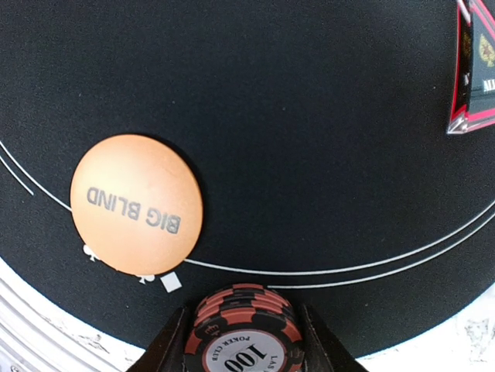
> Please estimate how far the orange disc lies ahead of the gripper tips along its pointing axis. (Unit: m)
0.010 metres
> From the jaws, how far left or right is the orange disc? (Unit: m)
left by 0.035 metres
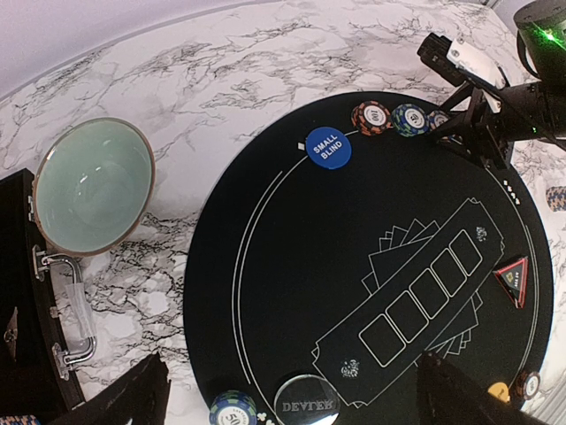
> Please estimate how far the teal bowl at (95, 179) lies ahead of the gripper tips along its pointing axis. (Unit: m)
0.166 metres
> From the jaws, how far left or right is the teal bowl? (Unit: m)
left by 0.181 metres
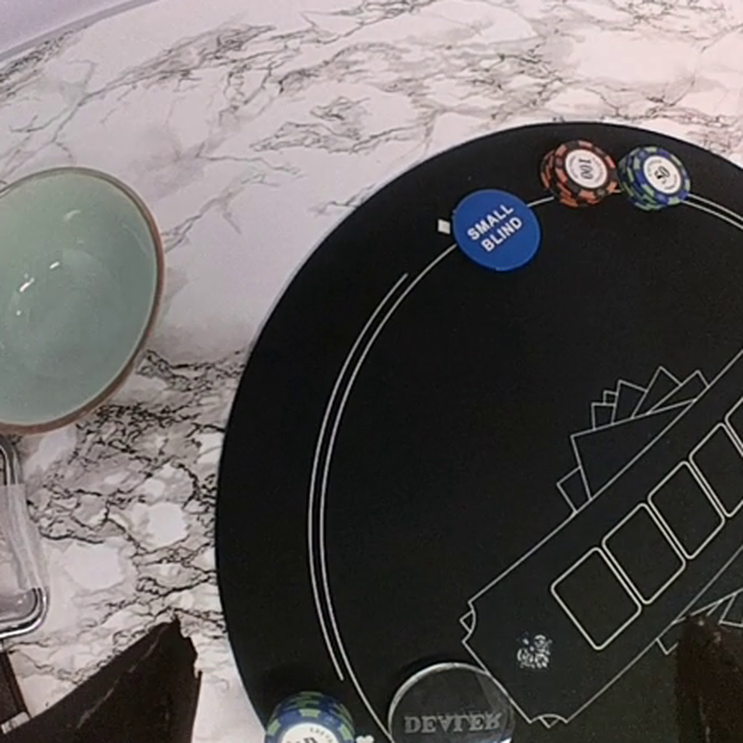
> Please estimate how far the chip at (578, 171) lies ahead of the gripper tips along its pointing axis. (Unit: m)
0.267 metres
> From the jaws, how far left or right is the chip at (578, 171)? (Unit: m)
right by 0.085 metres
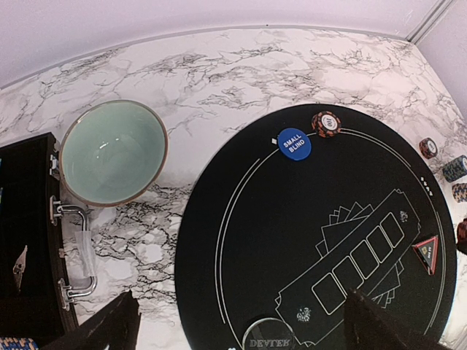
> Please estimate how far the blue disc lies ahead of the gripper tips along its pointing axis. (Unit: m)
0.257 metres
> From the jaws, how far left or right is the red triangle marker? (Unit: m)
right by 0.300 metres
